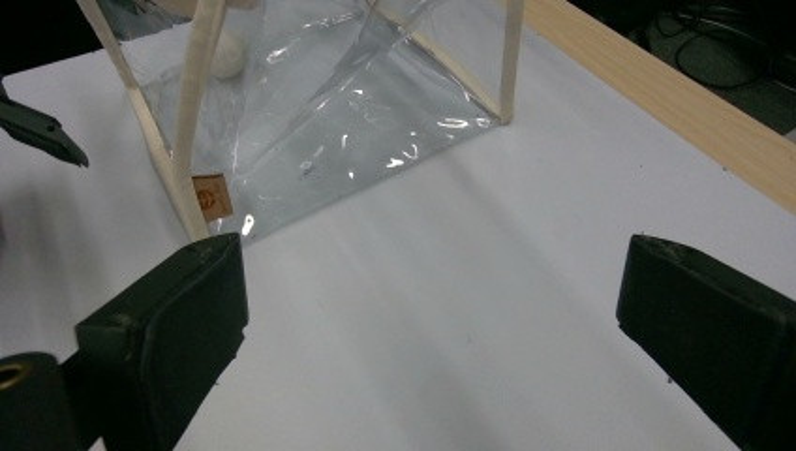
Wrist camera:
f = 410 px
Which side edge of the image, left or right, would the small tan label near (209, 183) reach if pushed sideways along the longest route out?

Right.

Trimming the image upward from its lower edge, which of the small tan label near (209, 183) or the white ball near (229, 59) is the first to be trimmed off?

The small tan label.

